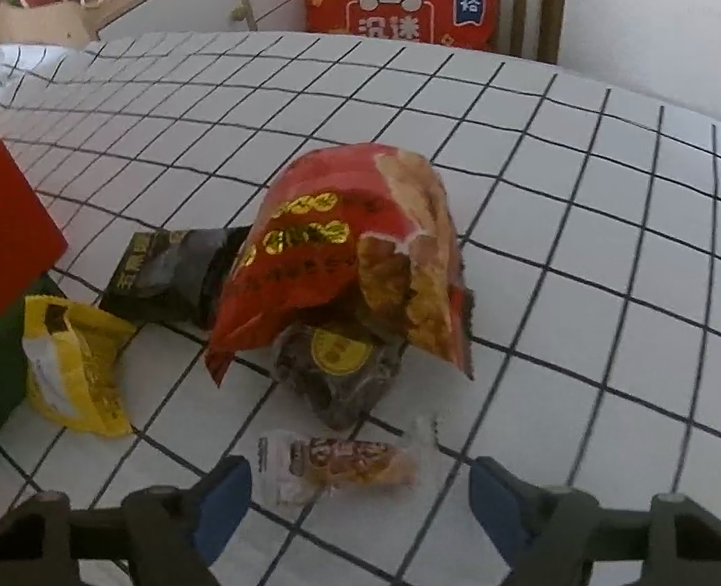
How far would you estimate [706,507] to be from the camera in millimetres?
139

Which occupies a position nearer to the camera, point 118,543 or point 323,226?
point 118,543

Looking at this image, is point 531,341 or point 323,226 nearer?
point 323,226

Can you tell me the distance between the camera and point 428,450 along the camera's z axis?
16.9 centimetres

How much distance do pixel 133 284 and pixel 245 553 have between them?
0.118 m

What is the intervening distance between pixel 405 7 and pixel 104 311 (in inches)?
30.19

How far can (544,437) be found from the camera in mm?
166

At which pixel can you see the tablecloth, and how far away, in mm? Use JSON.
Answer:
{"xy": [687, 262], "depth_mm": 206}

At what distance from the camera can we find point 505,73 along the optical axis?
323 millimetres

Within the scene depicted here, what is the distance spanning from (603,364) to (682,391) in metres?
0.035

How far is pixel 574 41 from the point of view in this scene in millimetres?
834

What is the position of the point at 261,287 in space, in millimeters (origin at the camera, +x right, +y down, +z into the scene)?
(-31, -2, 163)

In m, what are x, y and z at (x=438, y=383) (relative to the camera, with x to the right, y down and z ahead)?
(0.028, 0.033, 0.185)

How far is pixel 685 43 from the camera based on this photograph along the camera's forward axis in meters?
0.714

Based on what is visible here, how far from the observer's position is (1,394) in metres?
0.183

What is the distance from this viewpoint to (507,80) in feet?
1.036

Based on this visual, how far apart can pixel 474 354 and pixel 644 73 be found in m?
0.899

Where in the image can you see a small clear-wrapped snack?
(339, 464)
